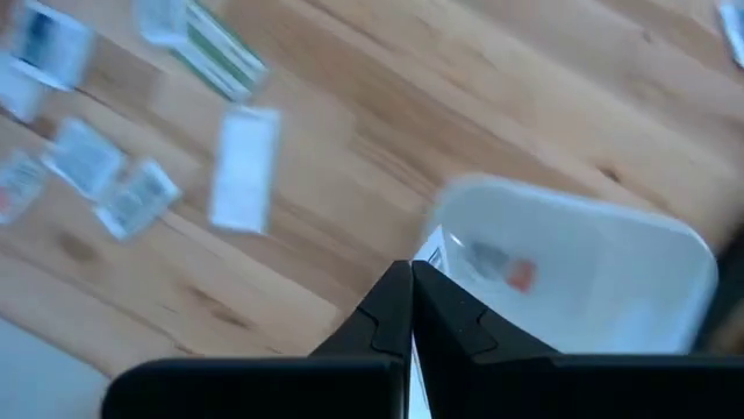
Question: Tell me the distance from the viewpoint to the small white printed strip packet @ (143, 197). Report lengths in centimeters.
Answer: 27.8 cm.

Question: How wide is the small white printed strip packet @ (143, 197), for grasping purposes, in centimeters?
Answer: Probably around 3.7 cm.

